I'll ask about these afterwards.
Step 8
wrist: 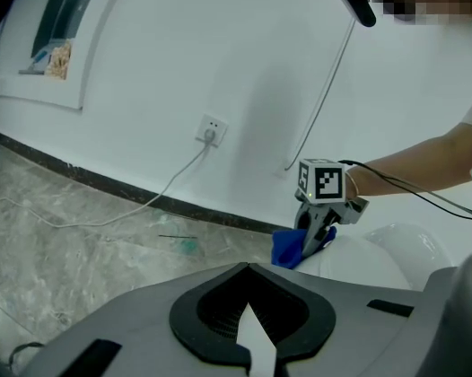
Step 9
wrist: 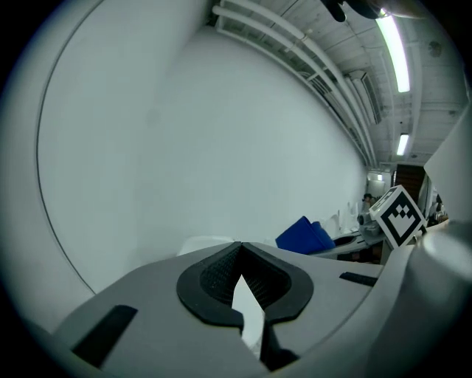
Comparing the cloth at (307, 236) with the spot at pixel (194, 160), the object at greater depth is the spot at pixel (194, 160).
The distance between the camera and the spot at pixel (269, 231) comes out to 118.5 centimetres.
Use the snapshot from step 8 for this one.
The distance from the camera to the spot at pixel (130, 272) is 32.9 centimetres.
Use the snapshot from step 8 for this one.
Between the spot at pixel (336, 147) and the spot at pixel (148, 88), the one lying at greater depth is the spot at pixel (336, 147).
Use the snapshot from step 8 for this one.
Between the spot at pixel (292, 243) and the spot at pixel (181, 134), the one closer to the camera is the spot at pixel (292, 243).
